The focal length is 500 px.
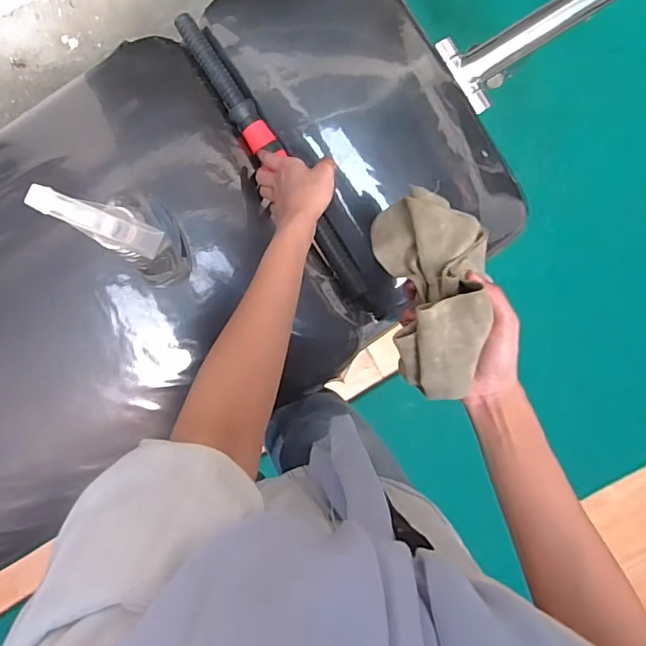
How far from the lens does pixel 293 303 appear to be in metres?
0.410

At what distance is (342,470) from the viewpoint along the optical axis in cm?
48.5

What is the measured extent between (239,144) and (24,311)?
0.308m

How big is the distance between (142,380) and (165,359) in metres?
0.034

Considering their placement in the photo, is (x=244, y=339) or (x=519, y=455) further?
(x=519, y=455)

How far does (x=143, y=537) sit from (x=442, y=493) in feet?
3.589

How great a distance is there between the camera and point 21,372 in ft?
1.741

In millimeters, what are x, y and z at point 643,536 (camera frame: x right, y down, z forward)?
(743, 485, 1494)

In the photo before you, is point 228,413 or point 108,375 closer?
point 228,413

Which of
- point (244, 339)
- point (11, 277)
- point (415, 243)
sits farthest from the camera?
point (11, 277)

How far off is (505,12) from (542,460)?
3.850 ft

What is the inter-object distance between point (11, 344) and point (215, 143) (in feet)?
1.064

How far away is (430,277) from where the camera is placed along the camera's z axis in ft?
1.468

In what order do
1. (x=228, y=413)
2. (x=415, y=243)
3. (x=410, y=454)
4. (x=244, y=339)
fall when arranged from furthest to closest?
1. (x=410, y=454)
2. (x=415, y=243)
3. (x=244, y=339)
4. (x=228, y=413)

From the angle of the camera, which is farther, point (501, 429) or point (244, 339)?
point (501, 429)

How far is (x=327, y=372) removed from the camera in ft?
2.109

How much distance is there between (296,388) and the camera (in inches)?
25.26

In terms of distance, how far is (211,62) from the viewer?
0.538 meters

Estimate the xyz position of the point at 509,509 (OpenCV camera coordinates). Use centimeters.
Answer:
(13.8, 13.8, 46.1)

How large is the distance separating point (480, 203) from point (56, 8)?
105.6cm

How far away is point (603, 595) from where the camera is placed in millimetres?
420

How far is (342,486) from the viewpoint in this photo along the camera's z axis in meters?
0.468

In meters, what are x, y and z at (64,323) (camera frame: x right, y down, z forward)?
(-0.287, 0.000, 0.523)
